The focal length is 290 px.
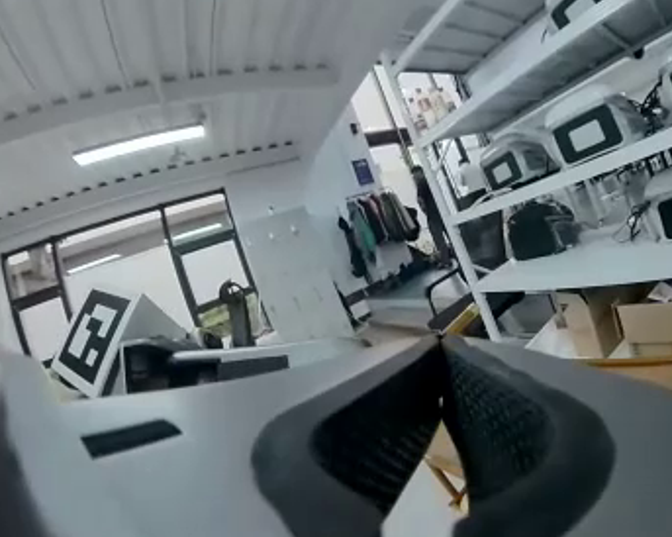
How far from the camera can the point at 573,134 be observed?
70.9 centimetres

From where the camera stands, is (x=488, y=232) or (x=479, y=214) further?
(x=488, y=232)

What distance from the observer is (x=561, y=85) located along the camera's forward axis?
96.3 centimetres

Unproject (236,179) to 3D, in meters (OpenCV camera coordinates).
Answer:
(-1.442, -1.181, 4.199)

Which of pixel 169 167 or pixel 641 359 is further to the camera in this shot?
pixel 169 167

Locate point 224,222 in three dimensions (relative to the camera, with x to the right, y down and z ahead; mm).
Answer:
(-1594, -599, 4350)

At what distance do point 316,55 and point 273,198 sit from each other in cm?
219.9

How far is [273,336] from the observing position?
4126 mm

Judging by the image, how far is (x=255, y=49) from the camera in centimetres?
218.0

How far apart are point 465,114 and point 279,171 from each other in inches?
147.20

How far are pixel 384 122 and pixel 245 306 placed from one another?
4.650 meters

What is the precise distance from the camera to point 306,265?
4.051 m

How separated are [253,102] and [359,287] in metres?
2.839

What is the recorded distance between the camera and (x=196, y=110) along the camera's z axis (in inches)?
111.83

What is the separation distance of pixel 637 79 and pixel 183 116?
373.2 centimetres

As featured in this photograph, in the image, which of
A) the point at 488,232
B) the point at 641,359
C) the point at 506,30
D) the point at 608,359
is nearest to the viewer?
the point at 641,359

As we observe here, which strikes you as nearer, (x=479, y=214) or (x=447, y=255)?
(x=479, y=214)

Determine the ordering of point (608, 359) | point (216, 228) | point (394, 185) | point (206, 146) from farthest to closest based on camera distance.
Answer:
point (394, 185) → point (216, 228) → point (206, 146) → point (608, 359)

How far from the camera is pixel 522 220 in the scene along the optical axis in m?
1.234

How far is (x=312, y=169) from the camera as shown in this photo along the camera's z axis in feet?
14.896

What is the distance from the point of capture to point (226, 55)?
216.1 centimetres

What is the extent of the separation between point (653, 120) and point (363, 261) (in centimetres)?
395.9

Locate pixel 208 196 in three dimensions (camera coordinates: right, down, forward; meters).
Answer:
(-1.848, -0.938, 4.300)
